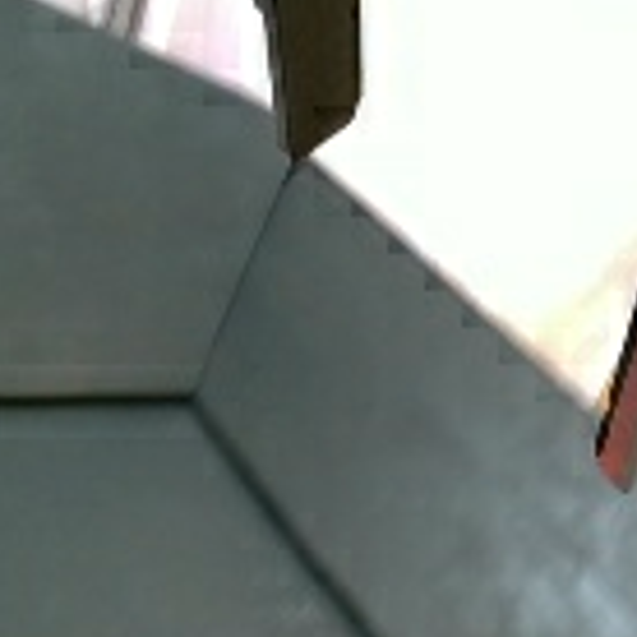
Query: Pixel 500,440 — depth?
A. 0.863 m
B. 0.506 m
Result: B
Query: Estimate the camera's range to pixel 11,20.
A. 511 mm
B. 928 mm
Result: A
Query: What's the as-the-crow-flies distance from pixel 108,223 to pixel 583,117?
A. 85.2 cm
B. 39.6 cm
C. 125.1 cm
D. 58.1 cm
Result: B
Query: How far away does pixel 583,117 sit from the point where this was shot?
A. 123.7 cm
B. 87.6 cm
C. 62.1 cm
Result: C
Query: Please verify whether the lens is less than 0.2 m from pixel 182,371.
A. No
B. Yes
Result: A
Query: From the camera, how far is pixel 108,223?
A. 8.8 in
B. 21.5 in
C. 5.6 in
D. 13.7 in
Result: B
